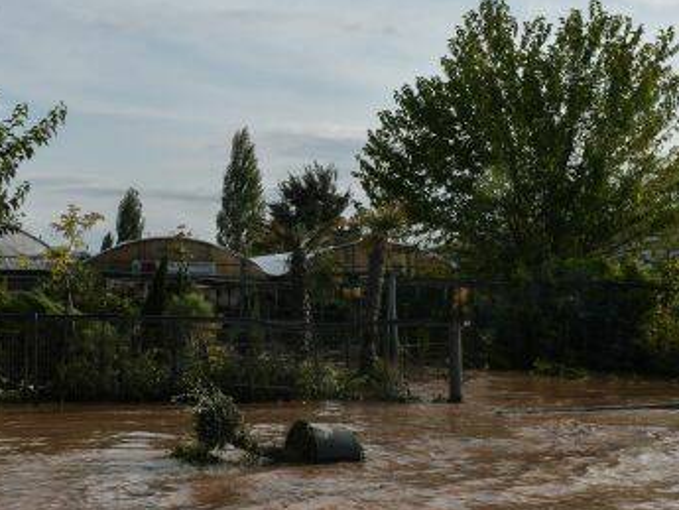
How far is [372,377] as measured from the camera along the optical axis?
15802mm

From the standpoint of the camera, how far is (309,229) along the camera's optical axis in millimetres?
39232

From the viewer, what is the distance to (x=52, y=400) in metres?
15.0

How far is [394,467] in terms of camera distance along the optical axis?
384 inches

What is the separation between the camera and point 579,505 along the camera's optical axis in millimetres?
8136

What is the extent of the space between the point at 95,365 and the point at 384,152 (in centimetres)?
1773

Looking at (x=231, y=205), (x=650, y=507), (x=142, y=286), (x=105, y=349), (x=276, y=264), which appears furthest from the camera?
(x=231, y=205)

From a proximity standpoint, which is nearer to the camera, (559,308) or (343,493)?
(343,493)

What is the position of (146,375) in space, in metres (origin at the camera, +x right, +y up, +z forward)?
(-2.55, -1.59, 15.16)

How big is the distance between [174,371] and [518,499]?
7.73m

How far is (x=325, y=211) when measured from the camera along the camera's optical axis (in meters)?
47.4

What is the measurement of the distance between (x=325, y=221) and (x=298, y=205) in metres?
7.56

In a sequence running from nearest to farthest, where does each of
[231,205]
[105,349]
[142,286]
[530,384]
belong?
[105,349] < [530,384] < [142,286] < [231,205]

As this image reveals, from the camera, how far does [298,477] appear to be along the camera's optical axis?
905 centimetres

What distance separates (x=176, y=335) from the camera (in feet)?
50.5

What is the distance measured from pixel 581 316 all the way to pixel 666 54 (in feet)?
33.2

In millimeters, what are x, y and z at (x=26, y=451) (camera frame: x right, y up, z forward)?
(-2899, -1822, 10516)

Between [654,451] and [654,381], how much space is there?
1049cm

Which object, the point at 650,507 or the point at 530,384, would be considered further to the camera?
the point at 530,384

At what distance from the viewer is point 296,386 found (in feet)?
51.0

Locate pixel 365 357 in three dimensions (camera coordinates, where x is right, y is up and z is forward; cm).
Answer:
(35, -143, 1614)

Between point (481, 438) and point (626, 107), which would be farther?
point (626, 107)

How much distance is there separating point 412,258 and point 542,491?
87.4 ft
